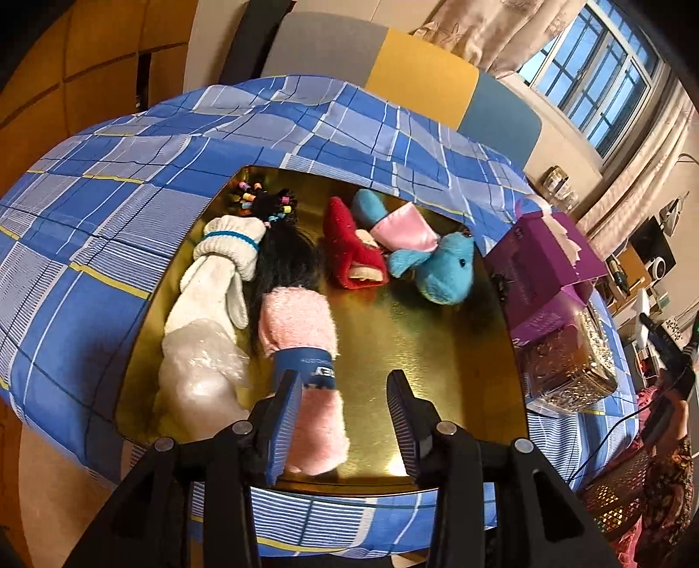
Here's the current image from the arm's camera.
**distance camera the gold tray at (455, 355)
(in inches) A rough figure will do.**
10

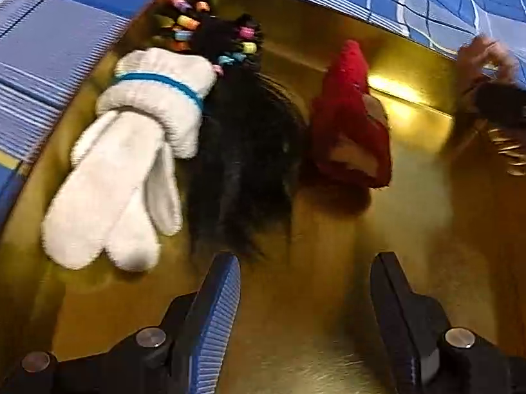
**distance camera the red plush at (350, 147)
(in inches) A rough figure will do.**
8

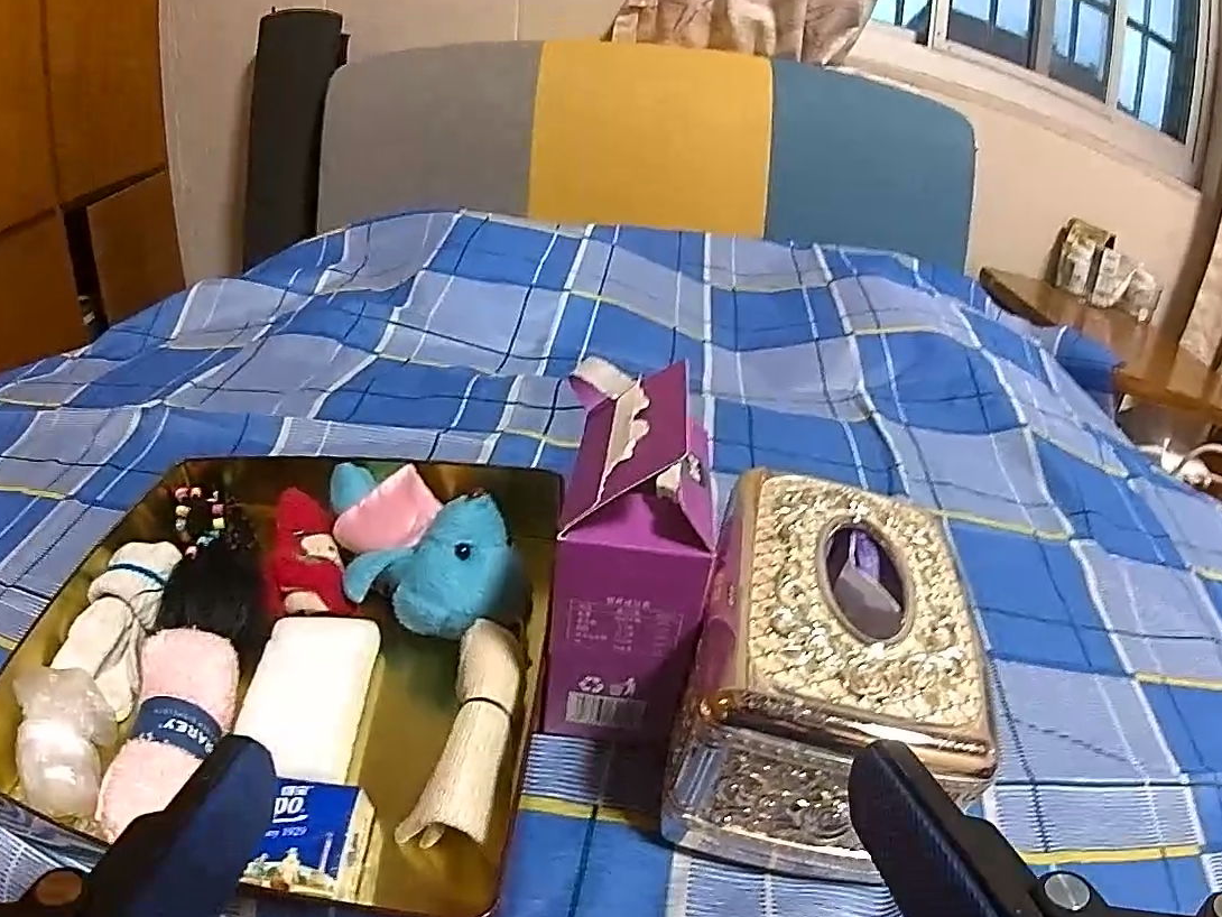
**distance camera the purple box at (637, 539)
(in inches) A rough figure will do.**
10

